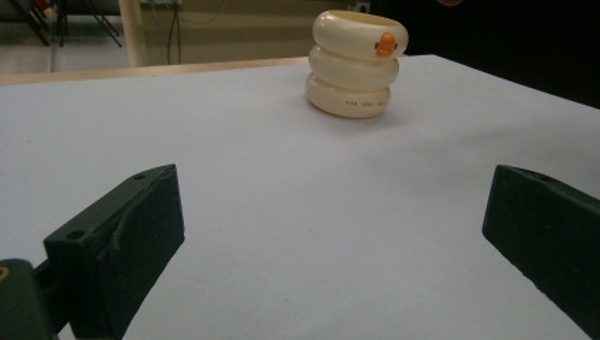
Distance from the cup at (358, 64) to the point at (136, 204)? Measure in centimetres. approx 28.7 centimetres
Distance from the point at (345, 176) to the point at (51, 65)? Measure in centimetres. approx 274.3 centimetres
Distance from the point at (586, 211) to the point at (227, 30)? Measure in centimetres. approx 167.2 centimetres
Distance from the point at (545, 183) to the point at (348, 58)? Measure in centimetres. approx 26.7 centimetres
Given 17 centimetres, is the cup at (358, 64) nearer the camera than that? No
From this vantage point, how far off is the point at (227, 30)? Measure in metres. Close to 1.522 metres.
